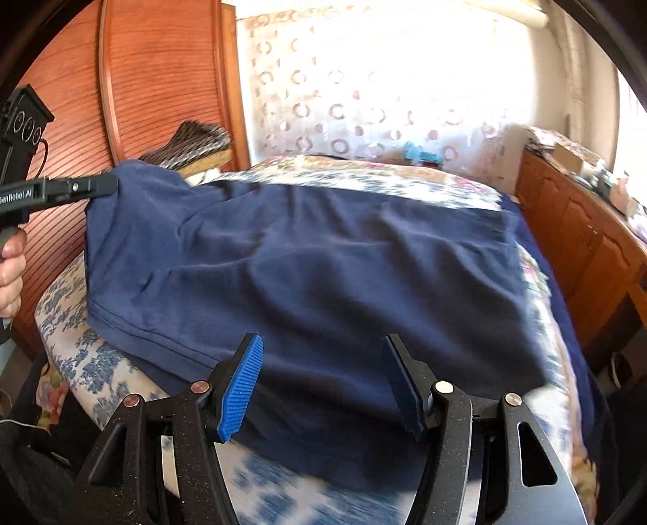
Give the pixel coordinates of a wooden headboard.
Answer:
(162, 81)

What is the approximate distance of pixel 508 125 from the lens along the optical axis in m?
1.283

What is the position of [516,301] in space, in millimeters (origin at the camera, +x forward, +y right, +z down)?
(133, 133, 18)

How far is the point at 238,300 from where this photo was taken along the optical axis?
0.188m

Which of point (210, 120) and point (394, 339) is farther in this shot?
point (210, 120)

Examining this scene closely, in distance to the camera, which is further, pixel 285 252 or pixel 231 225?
pixel 231 225

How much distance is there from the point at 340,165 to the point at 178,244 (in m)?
1.221

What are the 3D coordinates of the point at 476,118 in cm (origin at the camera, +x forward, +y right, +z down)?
(137.9, 119.7, -122.2)

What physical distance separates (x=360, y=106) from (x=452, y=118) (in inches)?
29.49

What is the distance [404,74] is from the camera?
1382 millimetres

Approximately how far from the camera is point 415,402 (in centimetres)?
6.8

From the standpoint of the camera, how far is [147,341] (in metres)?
0.164

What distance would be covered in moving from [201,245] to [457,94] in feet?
6.845

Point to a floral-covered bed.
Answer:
(85,355)

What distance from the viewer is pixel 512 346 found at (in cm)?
11.5

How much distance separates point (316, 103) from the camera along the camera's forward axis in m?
1.758

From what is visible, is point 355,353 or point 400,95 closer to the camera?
point 355,353

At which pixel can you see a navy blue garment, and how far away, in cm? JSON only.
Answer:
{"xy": [324, 275], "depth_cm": 19.3}

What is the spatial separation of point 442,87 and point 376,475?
2.179 m

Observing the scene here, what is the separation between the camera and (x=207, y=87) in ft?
3.022
